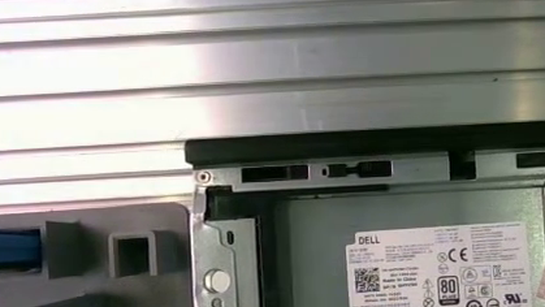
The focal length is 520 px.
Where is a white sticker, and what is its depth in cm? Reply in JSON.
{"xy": [441, 277], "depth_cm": 21.8}
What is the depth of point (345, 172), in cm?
20.7
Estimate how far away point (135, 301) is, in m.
0.365
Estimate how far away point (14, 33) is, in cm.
37.4
